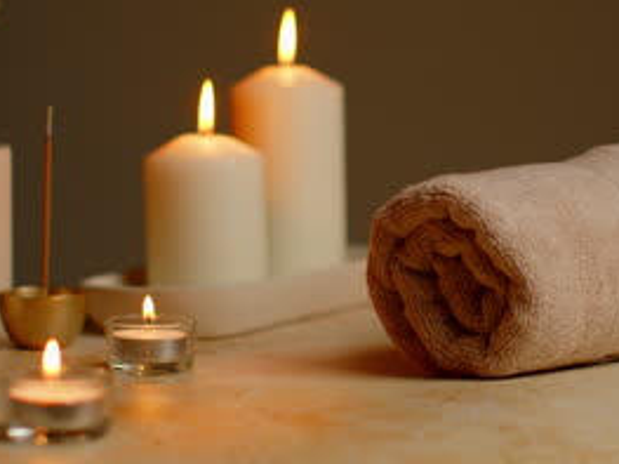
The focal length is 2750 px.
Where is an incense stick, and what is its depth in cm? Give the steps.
Location: (48, 203)
Edge pixels: (45, 293), (50, 107)
Size in pixels = √((50 − 45)² + (293 − 107)²) = 186 px
Real size ≈ 10.9 cm
Depth = focal length × real size / size in pixels = 2750 × 10.9 / 186 = 161.2 cm
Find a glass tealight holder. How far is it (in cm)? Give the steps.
Location: (57, 406)
Edge pixels: (8, 413), (109, 399)
Size in pixels = √((109 − 8)² + (413 − 399)²) = 102 px
Real size ≈ 5.1 cm
Depth = focal length × real size / size in pixels = 2750 × 5.1 / 102 = 137.5 cm
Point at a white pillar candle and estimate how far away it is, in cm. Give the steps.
Location: (297, 156)
Edge pixels: (283, 15), (314, 269)
Size in pixels = √((314 − 283)² + (269 − 15)²) = 256 px
Real size ≈ 16.5 cm
Depth = focal length × real size / size in pixels = 2750 × 16.5 / 256 = 177.2 cm
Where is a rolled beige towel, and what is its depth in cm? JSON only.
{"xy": [570, 260], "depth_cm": 150.9}
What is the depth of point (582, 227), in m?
1.527
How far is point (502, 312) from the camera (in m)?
1.501
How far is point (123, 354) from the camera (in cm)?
152.7
